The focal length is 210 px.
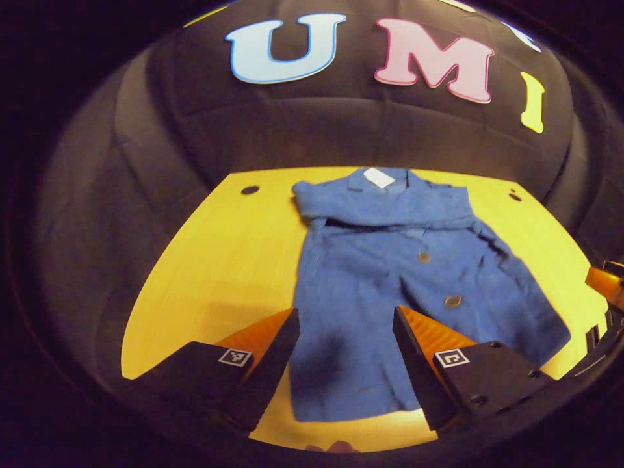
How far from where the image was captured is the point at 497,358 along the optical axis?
0.044 metres

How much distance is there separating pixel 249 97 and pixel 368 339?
25.45 inches

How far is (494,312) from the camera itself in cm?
18.0

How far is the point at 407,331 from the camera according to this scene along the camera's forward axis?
0.096 metres

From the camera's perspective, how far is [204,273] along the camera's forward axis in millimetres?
312

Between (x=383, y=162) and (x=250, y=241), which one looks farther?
(x=383, y=162)

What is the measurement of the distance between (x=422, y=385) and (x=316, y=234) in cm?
28.8

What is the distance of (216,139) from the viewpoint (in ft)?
1.735

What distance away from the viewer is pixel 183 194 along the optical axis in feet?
2.112

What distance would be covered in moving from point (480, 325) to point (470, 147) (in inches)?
24.45

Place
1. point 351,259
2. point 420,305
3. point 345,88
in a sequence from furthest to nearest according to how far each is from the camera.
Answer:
point 345,88 → point 351,259 → point 420,305

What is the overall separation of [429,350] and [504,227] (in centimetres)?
45.3

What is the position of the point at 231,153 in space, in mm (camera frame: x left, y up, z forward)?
(258, 281, 568)

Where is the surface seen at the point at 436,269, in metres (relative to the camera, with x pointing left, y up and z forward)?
(-0.178, -0.058, 0.257)

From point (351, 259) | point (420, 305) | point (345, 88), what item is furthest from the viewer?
point (345, 88)

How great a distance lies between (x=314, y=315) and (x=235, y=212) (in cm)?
32.4

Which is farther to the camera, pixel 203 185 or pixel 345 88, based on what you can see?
pixel 203 185

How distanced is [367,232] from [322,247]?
8.4cm

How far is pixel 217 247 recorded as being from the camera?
36.0 cm

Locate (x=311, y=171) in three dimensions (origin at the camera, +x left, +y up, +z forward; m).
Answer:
(0.007, 0.206, 0.585)

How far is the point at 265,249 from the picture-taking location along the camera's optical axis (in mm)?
340

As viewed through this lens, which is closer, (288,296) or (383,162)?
(288,296)

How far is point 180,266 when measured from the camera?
331mm
